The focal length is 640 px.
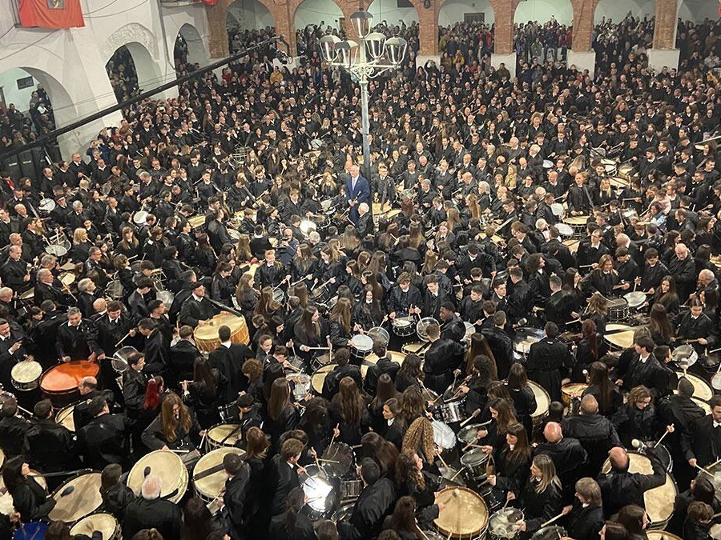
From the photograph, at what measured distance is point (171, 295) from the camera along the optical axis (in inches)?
415

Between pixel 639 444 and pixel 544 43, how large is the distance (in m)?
25.4

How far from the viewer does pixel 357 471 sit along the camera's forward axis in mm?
6695

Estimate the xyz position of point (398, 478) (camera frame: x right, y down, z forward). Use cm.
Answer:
(36, 195, 598)

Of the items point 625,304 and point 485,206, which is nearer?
point 625,304

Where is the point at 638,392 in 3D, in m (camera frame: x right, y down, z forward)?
(2.89, 1.27, 6.57)

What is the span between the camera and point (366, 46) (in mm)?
12752

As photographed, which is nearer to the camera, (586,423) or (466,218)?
(586,423)

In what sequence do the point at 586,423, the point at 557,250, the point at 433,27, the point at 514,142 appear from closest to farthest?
1. the point at 586,423
2. the point at 557,250
3. the point at 514,142
4. the point at 433,27

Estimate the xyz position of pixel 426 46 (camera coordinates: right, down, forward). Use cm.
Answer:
(286, -969, 2759)

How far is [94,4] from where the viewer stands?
21.1m

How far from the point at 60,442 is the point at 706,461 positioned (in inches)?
274

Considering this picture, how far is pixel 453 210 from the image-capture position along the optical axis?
12.3 meters

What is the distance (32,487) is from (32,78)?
2288 cm

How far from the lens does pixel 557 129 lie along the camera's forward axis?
18.3m

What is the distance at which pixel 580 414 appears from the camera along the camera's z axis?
665cm

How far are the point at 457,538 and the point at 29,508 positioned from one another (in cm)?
406

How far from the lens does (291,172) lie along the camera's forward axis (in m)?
16.1

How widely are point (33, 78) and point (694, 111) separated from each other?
76.8 feet

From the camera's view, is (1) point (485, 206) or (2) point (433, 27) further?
(2) point (433, 27)

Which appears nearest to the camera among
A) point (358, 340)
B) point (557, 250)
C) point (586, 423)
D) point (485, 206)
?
point (586, 423)

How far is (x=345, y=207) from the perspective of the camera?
14.9 meters

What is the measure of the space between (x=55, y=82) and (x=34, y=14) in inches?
102
